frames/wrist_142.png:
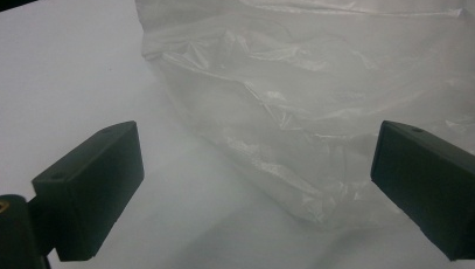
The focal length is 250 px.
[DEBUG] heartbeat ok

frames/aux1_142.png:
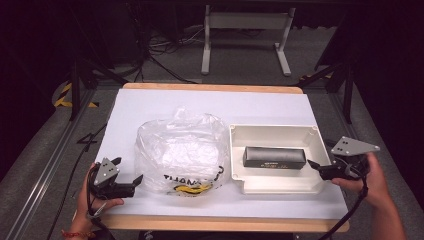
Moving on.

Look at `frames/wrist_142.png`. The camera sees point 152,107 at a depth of 18 cm.
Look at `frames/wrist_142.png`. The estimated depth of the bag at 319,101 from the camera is 16 cm.
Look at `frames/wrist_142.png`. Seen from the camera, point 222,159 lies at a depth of 15 cm.
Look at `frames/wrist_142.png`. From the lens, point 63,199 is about 6 cm away.
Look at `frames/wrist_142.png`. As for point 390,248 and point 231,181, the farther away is point 231,181.
